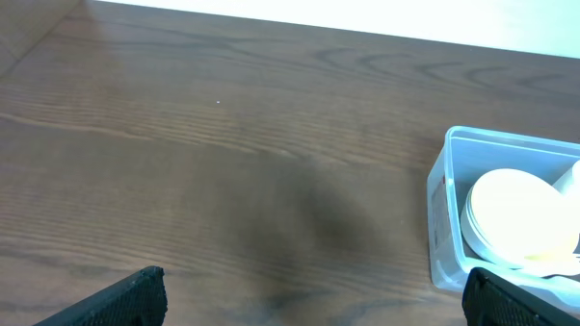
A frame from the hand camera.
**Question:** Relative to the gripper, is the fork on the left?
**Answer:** No

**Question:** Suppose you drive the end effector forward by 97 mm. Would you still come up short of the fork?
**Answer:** Yes

